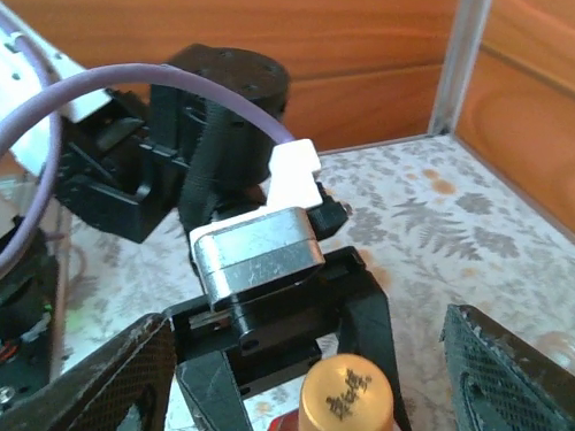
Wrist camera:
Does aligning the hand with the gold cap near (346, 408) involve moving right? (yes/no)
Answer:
Yes
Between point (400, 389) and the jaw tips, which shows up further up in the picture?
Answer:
The jaw tips
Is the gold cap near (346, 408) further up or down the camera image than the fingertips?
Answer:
Down
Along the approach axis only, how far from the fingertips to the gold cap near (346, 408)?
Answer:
0.7 inches
